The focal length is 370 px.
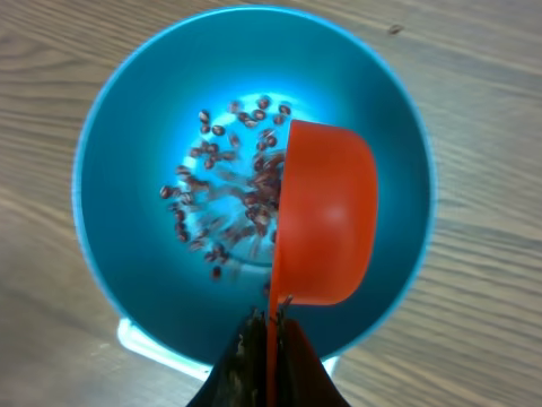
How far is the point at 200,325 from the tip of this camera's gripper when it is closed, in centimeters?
11.2

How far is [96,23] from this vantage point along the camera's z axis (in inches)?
11.19

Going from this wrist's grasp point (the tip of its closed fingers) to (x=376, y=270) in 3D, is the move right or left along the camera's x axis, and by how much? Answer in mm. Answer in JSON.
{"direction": "right", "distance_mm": 52}

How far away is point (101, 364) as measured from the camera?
29.2cm

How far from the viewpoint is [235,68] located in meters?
0.205

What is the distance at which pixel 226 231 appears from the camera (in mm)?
230

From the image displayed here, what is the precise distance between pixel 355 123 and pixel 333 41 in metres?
0.057

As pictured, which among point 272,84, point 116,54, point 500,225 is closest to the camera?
point 272,84

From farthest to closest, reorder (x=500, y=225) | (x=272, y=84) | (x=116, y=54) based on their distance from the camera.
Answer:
(x=116, y=54)
(x=500, y=225)
(x=272, y=84)

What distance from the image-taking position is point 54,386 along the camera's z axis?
0.979 ft

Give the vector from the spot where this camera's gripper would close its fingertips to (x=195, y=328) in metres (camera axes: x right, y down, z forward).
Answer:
(-0.041, 0.031, 0.097)

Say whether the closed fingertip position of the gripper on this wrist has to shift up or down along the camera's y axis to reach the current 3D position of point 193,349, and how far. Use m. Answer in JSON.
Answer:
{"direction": "down", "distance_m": 0.036}

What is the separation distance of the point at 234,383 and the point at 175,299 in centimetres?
15.2

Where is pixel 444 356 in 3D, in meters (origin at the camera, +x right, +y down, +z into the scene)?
(0.121, 0.107, 0.252)

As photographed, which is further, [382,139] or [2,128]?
[2,128]

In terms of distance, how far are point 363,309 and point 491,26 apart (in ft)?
0.692

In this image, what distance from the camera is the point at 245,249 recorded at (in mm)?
228

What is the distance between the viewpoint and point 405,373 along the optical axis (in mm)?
256

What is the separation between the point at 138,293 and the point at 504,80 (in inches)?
10.41

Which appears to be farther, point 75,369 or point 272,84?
point 75,369

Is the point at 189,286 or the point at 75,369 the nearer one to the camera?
the point at 189,286

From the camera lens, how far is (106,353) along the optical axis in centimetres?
29.0

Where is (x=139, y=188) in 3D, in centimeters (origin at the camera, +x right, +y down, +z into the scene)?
(-7.7, -0.9, 21.5)

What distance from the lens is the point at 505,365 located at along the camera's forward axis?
24.7 centimetres

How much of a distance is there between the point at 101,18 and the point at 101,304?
22.3 cm

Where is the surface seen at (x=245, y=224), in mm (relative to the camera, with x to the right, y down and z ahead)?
(-16, 13, 228)

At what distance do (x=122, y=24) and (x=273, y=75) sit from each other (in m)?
0.150
